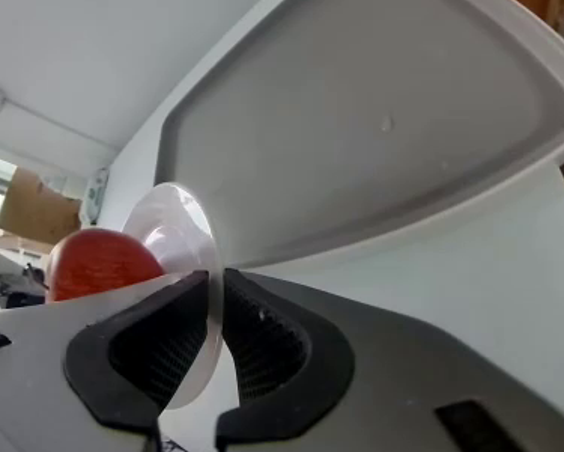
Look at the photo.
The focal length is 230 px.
- Is the point at pixel column 100, row 264 less than 0.09 m away from where the picture was taken? Write 1 for yes and 0 for no.
= 0
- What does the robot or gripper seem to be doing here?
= It seems to be picking up or moving a clear or whitish dish-like object by its rim.
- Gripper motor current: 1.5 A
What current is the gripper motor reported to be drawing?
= The gripper motor is reported to be drawing 1.5 A.
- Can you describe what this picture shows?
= A gripper with black fingertips holds the rim of a clear or whitish dish-like object with something red beside it, next to a large grey tray-like surface with a pale border.
